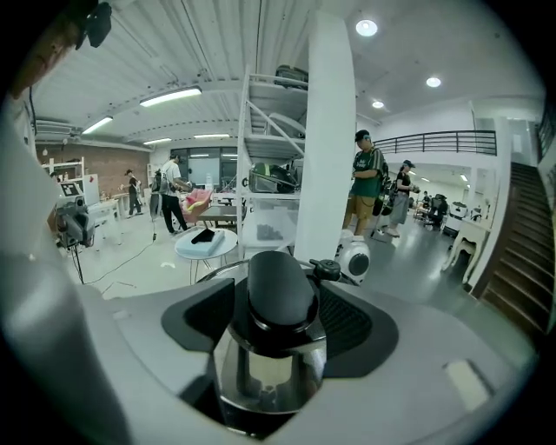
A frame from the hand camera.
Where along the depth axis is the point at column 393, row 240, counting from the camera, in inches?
85.7 in
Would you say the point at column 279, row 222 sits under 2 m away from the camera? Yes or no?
Yes
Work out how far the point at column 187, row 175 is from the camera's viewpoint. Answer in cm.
501.1 cm
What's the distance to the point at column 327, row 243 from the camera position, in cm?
85.4 cm
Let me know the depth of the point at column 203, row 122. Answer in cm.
329.1 cm
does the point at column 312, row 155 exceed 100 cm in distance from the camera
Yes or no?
No
